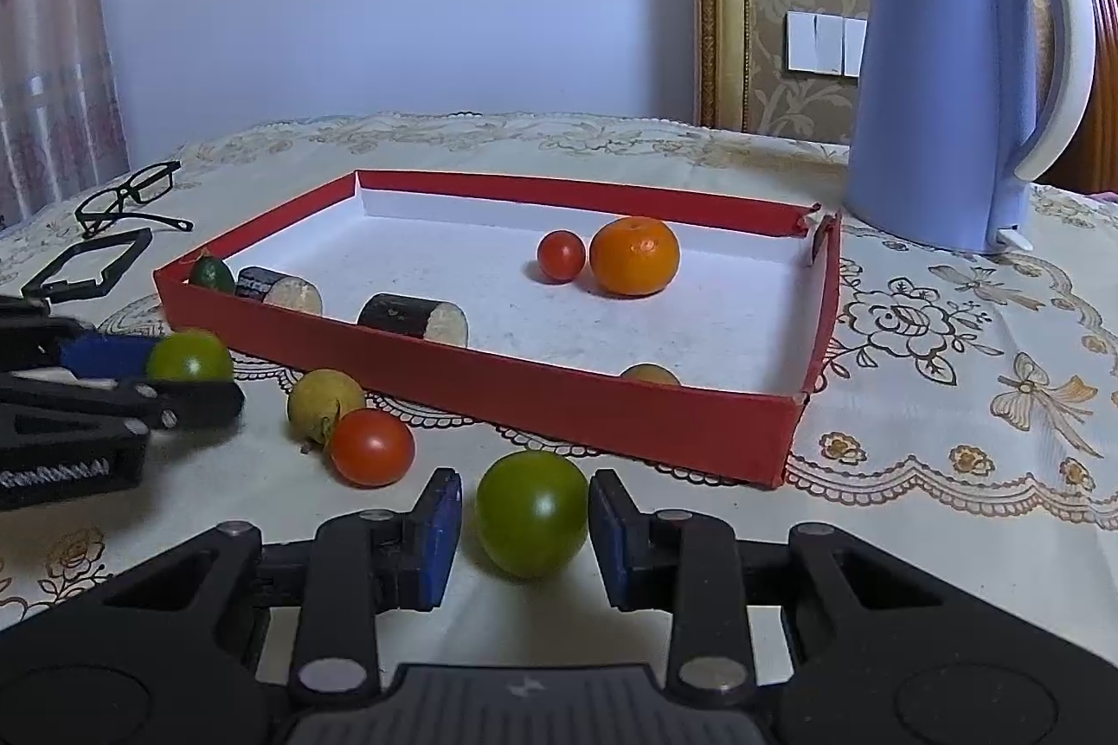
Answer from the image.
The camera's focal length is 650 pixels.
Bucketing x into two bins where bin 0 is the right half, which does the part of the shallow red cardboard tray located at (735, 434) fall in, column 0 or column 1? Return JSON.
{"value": "column 0"}

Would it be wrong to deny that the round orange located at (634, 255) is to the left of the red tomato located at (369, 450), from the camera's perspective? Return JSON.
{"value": "no"}

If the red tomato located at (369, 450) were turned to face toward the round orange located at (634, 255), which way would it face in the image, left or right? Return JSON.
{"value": "right"}

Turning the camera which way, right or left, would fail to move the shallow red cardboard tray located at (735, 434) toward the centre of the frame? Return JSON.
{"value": "left"}

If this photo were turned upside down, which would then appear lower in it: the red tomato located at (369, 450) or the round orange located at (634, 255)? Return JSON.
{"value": "the round orange"}

